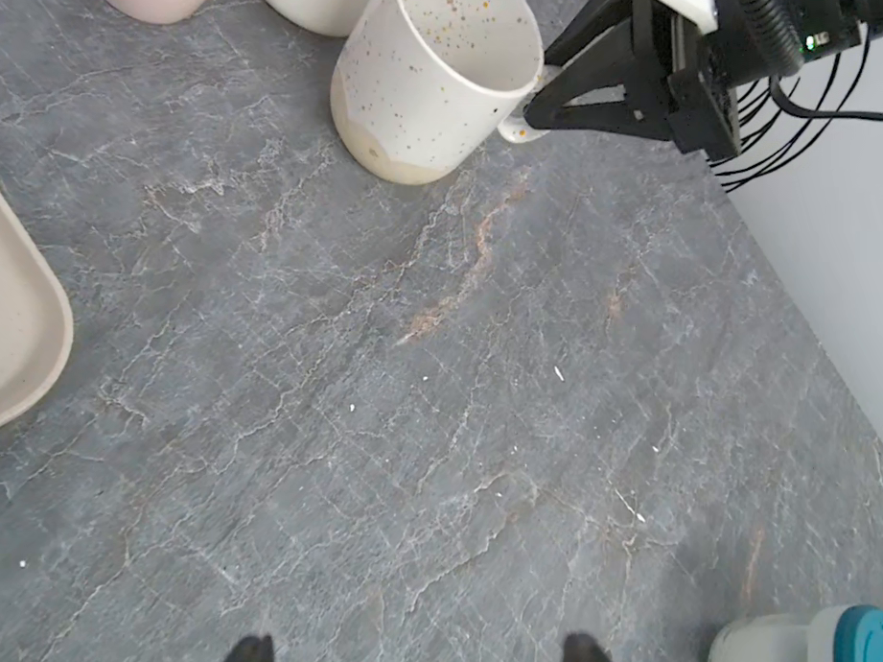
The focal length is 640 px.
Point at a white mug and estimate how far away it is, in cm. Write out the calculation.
Pixel: (422, 71)
Opposite edges: (367, 6), (494, 129)
Apparent span = √((494 − 367)² + (129 − 6)²) = 177 px
True span ≈ 8.4 cm
Distance from the camera = focal length × true span / apparent span = 640 × 8.4 / 177 = 30.4 cm
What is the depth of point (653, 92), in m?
0.302
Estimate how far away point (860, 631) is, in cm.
30.1
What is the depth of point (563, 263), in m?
0.432
